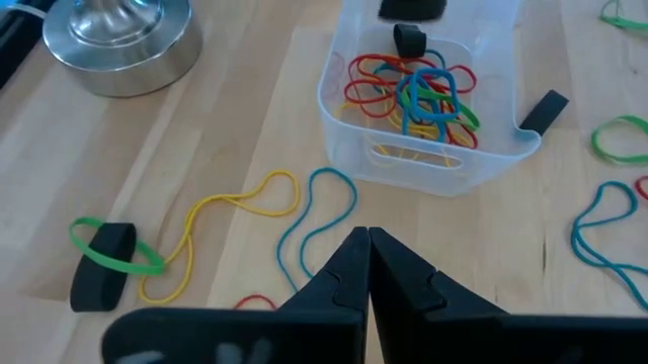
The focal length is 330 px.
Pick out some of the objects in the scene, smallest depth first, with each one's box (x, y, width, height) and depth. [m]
1. black velcro strap: [70, 222, 67, 90], 0.211 m
2. green rubber band: [69, 216, 97, 60], 0.230 m
3. blue rubber band: [570, 181, 78, 129], 0.250 m
4. round metal base: [44, 0, 158, 97], 0.273 m
5. blue rubber band: [395, 76, 52, 66], 0.281 m
6. blue rubber band: [409, 68, 51, 53], 0.285 m
7. black velcro strap: [519, 90, 50, 45], 0.288 m
8. green rubber band: [399, 87, 82, 44], 0.290 m
9. black velcro strap: [393, 24, 34, 35], 0.293 m
10. clear plastic bin: [318, 0, 223, 196], 0.342 m

